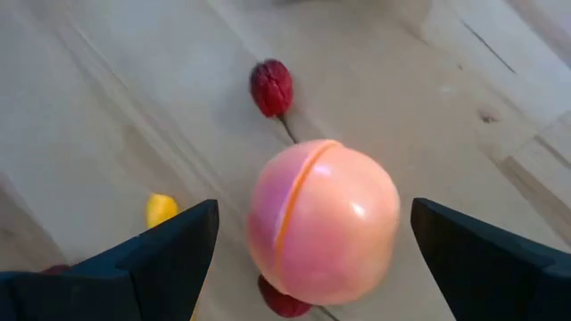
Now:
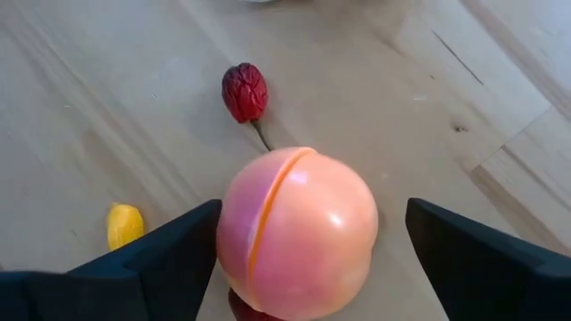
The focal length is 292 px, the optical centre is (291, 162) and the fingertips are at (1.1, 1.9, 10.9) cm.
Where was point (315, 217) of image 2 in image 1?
[339, 208]
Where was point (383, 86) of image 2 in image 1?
[408, 78]
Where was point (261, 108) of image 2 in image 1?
[287, 102]
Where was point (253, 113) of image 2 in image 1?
[280, 108]
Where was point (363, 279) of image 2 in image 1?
[385, 268]
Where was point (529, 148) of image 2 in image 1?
[565, 138]
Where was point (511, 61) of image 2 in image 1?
[548, 48]
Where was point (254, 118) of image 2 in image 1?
[281, 112]
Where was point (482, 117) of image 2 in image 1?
[514, 107]
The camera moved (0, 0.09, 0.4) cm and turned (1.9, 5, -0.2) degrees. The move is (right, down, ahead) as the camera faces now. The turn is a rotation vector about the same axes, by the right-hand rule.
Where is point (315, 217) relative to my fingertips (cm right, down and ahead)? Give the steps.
Same point in image 1: (339, 208)
Lens distortion: small
Corrected for the turn = (339, 208) rotated by (-1.9, -5, 0.2) degrees = (313, 218)
Disparity in x = 313 - 315 = -2 px, too small to triangulate
Depth by eye ≈ 7.7 cm
Right of the camera = (x - centre x) · depth / focal length = (315 - 291) · 7.7 / 292 = 0.6 cm
Down from the camera = (y - centre y) · depth / focal length = (217 - 162) · 7.7 / 292 = 1.5 cm
From the fingertips = (right, down, depth) - fingertips = (0.6, 1.5, 7.7) - (1.1, 1.9, 10.9) = (-0.5, -0.4, -3.2) cm
Would the fingertips close on that exact spot? maybe
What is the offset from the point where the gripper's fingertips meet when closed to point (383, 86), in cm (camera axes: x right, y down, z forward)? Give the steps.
Same point in image 1: (408, 78)
Lens distortion: small
Corrected for the turn = (408, 78) rotated by (-1.9, -5, 0.2) degrees = (379, 91)
Disparity in y = 91 - 86 = 5 px, too small to triangulate
Depth by eye ≈ 11.5 cm
Right of the camera = (x - centre x) · depth / focal length = (383 - 291) · 11.5 / 292 = 3.6 cm
Down from the camera = (y - centre y) · depth / focal length = (86 - 162) · 11.5 / 292 = -3.0 cm
From the fingertips = (right, down, depth) - fingertips = (3.6, -3.0, 11.5) - (1.1, 1.9, 10.9) = (2.5, -4.9, 0.6) cm
Would the fingertips close on that exact spot? no
